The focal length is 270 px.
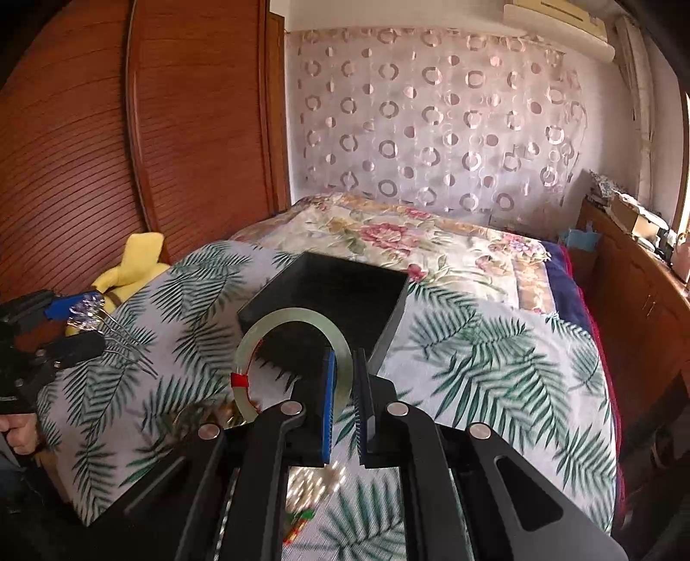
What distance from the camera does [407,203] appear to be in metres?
1.998

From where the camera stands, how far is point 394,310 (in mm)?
228

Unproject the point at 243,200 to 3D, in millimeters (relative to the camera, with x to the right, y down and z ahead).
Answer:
(-481, -438, 1161)

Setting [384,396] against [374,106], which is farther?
[374,106]

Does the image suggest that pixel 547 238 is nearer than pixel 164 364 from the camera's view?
No

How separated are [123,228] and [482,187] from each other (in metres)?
2.125

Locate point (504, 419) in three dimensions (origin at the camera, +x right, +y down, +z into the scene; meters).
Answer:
(0.144, 0.115, 0.186)

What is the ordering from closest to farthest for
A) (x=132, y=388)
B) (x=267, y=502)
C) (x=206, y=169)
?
(x=267, y=502), (x=132, y=388), (x=206, y=169)

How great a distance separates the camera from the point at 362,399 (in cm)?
8.5

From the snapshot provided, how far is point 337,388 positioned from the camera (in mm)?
114

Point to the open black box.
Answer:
(332, 298)

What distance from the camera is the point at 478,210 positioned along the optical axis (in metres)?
1.789

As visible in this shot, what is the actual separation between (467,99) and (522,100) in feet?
1.385

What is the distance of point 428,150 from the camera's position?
66.54 inches

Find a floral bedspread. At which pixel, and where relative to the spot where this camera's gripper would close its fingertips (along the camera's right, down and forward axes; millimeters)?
[410, 242], offset (277, -241, 949)

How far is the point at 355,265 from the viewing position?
291 mm

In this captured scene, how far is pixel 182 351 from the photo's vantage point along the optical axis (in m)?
0.258

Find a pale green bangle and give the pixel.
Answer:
[284,317]

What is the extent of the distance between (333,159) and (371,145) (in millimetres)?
360

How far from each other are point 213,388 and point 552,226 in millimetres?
2239
